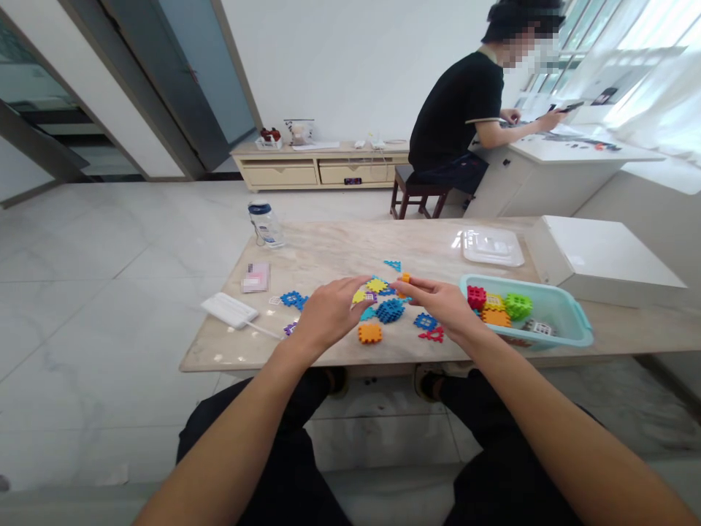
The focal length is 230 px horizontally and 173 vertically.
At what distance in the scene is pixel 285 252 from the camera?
2.730 ft

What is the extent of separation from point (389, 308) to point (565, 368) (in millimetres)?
936

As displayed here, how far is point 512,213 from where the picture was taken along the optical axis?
1.01 metres

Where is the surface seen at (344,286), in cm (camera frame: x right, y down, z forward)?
(-0.9, 4.7, 35.4)

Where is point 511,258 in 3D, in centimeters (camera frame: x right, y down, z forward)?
(55.1, -2.2, 76.9)

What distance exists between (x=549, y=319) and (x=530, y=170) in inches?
31.07

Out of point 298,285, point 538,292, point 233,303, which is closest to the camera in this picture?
point 538,292

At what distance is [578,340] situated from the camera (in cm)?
43.8

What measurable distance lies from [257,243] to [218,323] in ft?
1.17

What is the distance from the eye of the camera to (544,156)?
838mm

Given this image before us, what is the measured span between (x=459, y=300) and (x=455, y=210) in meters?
1.70

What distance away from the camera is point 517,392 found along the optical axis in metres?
0.28

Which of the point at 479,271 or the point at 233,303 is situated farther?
the point at 479,271

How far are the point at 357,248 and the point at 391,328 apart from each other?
0.39 meters

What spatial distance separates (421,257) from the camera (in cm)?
78.6

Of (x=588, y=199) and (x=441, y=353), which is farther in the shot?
(x=588, y=199)

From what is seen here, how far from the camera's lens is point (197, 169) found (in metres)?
2.25

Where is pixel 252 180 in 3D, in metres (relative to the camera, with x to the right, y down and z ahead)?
(-0.817, -0.911, 1.934)

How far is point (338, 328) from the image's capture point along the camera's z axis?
1.050 feet

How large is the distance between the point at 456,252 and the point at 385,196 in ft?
4.33

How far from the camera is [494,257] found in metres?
0.77

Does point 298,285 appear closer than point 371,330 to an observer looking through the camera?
No

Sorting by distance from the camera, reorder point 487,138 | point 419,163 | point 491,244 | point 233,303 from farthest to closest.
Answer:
1. point 419,163
2. point 487,138
3. point 491,244
4. point 233,303
